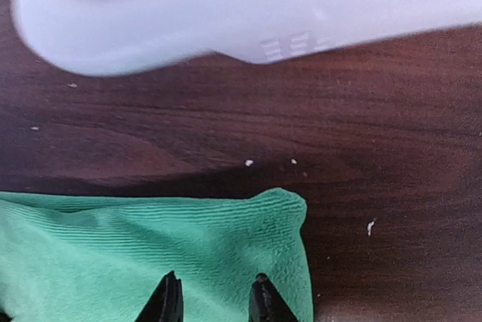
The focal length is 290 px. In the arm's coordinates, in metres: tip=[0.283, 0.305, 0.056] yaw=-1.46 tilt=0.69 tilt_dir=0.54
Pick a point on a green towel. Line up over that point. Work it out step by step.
Green towel: pixel (72, 266)
Going straight down, the gripper lands at: (240, 264)
Gap right in the picture ≈ -0.101 m
Gap up in the picture ≈ -0.013 m
Picture right, in the arm's axes = (cos(yaw), sin(yaw)) = (cos(-1.46), sin(-1.46)) = (0.111, -0.994)
Picture up, in the arm's axes = (-sin(yaw), cos(yaw)) = (0.994, 0.111)
Move = gap right × picture right + gap up × picture up = -0.101 × (0.111, -0.994) + (-0.013) × (0.994, 0.111) = (-0.024, 0.099) m
Target = tip + move = (0.283, 0.305) + (-0.024, 0.099) = (0.259, 0.404) m
Distance to move = √((-0.024)² + 0.099²) = 0.102 m
Lined up before moving (within 0.02 m)? 0.102 ≥ 0.02, so no
